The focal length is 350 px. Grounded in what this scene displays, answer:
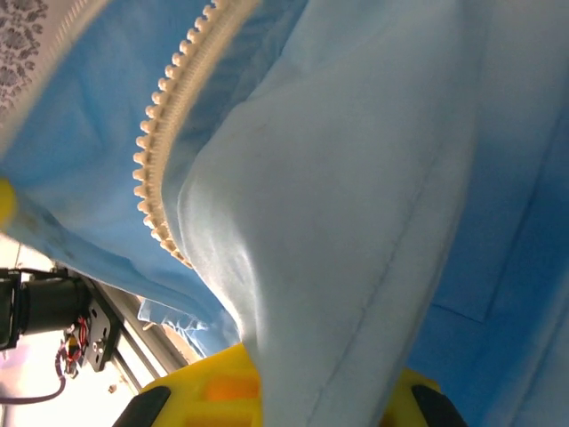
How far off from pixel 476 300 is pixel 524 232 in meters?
0.037

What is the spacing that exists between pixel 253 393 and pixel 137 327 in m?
0.338

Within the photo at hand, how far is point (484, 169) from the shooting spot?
160mm

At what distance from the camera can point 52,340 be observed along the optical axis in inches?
20.14

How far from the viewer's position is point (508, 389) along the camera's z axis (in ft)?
0.492

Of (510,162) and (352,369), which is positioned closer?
(352,369)

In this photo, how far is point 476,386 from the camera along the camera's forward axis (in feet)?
0.518

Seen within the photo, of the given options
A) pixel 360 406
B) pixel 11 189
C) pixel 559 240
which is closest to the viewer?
pixel 360 406

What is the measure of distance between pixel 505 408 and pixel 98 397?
0.417m

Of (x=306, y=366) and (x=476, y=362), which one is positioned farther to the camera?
(x=476, y=362)

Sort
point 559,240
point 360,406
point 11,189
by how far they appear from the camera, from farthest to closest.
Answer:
point 11,189 > point 559,240 > point 360,406

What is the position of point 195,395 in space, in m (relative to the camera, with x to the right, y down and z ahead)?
(-0.017, 0.033, 0.065)

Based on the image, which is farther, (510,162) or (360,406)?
(510,162)

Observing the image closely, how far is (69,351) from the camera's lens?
0.439 metres

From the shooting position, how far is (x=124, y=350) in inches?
14.83

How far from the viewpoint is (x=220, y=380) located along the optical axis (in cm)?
6.9

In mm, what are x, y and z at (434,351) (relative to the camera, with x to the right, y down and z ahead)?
(74, 66, 172)

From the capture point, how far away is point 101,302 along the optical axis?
0.411 m

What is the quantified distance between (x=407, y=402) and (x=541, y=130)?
142 millimetres

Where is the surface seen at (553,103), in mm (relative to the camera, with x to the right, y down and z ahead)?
(114, -48, 147)

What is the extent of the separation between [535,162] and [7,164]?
24.5cm

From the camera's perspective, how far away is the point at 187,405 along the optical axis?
0.062 meters
